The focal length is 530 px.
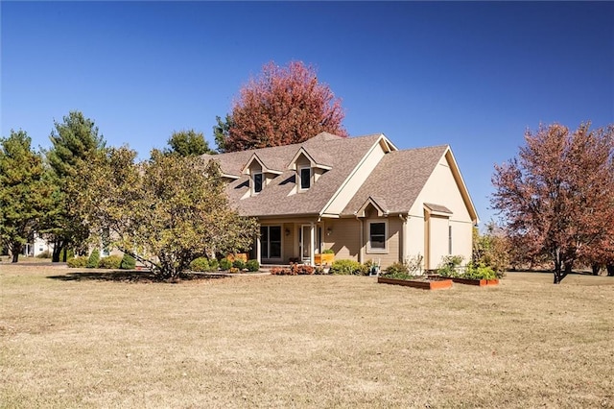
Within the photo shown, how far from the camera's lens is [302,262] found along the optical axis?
93.9 ft

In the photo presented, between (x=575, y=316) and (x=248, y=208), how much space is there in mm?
20405

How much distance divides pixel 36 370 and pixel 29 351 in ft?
4.39

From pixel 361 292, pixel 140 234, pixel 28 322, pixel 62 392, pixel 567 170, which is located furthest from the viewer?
pixel 567 170

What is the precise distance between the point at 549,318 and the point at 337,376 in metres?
7.48

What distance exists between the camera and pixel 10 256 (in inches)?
2057

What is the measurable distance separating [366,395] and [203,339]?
411 cm

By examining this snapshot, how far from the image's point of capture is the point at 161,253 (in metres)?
22.2

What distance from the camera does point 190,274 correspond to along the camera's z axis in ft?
86.3

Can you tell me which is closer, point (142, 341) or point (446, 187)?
point (142, 341)

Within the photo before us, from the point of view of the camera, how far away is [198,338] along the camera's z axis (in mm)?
9594

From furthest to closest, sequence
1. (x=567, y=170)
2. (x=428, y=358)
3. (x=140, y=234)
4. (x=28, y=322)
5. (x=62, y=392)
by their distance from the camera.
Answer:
(x=567, y=170) > (x=140, y=234) > (x=28, y=322) > (x=428, y=358) > (x=62, y=392)

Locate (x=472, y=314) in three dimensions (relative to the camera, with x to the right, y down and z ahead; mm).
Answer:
(3988, 2647, 12867)

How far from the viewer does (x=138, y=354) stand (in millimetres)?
8266

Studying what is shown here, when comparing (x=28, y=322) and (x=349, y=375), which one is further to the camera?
(x=28, y=322)

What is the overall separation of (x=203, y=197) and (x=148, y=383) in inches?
600

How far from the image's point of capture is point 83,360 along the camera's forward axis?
7.88 m

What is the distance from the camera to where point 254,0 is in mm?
21875

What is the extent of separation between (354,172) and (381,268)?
5.56m

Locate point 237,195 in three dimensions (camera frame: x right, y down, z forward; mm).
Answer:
(-4307, -564, 33062)

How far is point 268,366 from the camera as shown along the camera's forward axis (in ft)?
25.0

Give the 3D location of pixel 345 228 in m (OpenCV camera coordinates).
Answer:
(2.04, 1.28, 27.97)
